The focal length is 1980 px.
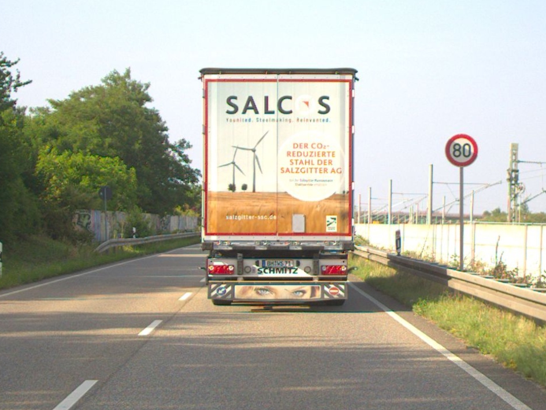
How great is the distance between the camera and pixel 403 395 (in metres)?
17.9

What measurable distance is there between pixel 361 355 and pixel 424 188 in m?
9.27

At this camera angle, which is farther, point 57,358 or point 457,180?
point 457,180

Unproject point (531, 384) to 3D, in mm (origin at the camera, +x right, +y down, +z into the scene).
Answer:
(2506, 1727, 19171)

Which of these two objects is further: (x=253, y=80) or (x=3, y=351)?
(x=253, y=80)

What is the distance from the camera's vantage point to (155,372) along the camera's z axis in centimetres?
2038

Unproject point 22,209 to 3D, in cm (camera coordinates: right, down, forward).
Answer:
(-895, 16, 7069)

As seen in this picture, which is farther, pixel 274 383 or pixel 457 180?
pixel 457 180

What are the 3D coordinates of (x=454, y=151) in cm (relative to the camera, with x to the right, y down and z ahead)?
(319, -93, 3486)

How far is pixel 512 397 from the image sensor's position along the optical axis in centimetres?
1770

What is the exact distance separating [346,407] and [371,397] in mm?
1123

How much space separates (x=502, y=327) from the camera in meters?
27.9

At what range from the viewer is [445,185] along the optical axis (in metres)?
35.1

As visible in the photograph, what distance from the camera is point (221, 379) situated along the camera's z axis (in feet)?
63.6

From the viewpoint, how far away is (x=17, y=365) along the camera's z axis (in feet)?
69.7

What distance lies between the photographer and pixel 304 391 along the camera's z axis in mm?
18189

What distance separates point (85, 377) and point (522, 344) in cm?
677

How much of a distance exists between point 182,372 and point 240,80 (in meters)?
12.5

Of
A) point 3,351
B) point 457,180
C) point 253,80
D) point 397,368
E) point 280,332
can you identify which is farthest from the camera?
point 457,180

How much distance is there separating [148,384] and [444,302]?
17.2 meters

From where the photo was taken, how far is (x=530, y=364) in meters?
20.5

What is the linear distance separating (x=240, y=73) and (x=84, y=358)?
420 inches

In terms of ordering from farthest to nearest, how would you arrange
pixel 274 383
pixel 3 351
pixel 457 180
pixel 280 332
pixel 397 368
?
pixel 457 180
pixel 280 332
pixel 3 351
pixel 397 368
pixel 274 383
